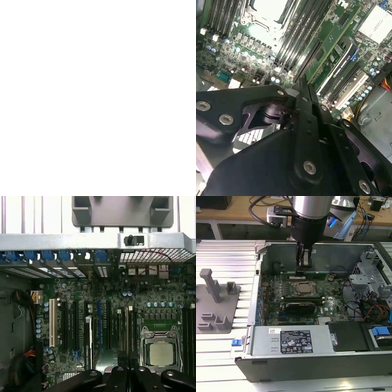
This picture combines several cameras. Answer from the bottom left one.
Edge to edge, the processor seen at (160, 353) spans 4.4 cm.
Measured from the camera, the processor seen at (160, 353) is 29.7 cm away.
